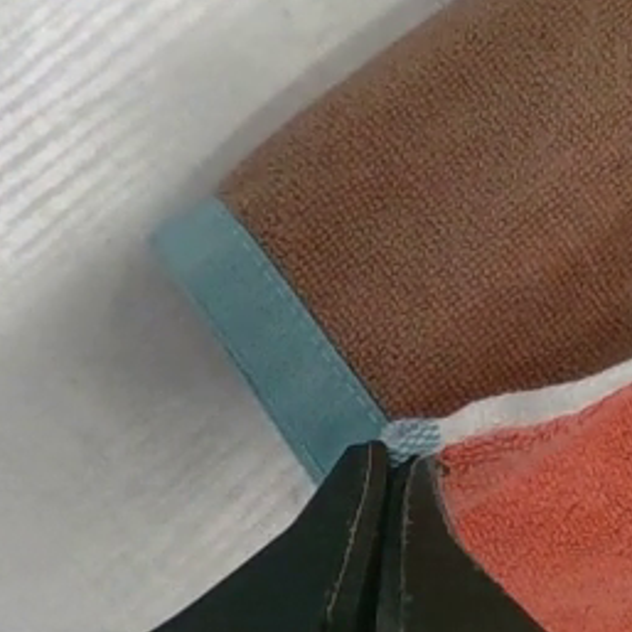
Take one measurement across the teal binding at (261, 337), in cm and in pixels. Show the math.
Physical size: about 1.6 cm
Opposite edges: (235, 357), (306, 305)
Size in the image = sqrt((306 - 235)^2 + (357 - 305)^2) = 88 px
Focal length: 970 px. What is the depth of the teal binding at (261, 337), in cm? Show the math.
Distance from the camera = focal length * physical size / size in the image = 970 * 1.6 / 88 = 17.6 cm
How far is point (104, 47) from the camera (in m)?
0.178
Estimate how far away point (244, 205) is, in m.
0.182
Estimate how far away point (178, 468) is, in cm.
20.2
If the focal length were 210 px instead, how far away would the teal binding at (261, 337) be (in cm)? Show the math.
Distance from the camera = focal length * physical size / size in the image = 210 * 1.6 / 88 = 3.8 cm
